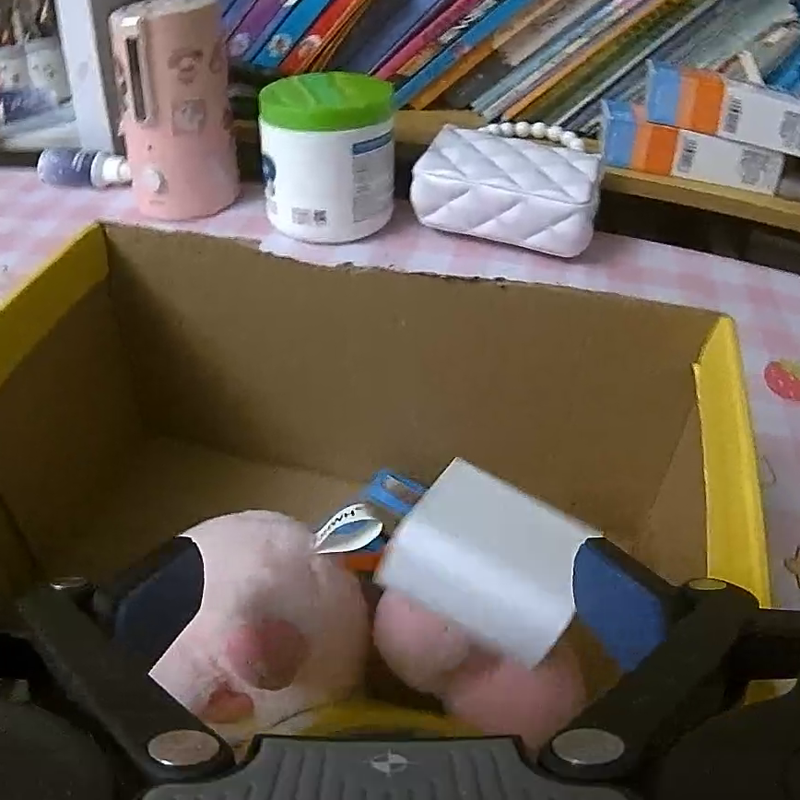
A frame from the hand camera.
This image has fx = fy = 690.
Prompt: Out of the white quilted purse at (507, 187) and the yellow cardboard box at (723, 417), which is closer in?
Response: yellow cardboard box

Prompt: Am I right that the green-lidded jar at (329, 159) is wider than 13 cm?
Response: No.

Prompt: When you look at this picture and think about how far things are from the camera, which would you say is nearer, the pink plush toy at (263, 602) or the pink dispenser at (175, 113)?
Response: pink plush toy

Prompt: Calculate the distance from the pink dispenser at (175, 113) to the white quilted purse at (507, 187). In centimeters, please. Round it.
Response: 24

